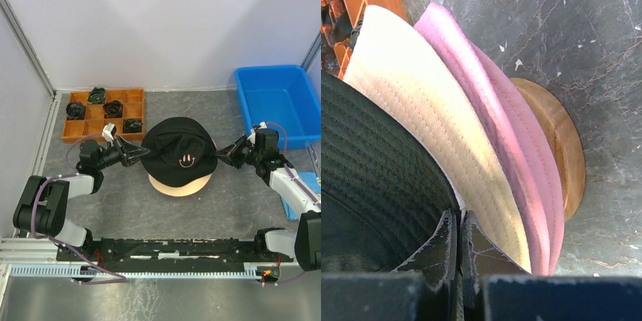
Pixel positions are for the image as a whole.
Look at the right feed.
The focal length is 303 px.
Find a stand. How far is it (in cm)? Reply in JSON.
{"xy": [561, 151], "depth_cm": 21.8}
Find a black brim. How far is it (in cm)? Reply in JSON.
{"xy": [325, 155], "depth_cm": 15.2}
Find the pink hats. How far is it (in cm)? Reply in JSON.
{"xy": [507, 139], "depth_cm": 13.2}
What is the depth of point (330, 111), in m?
0.148
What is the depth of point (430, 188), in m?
0.149
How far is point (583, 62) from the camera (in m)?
0.214
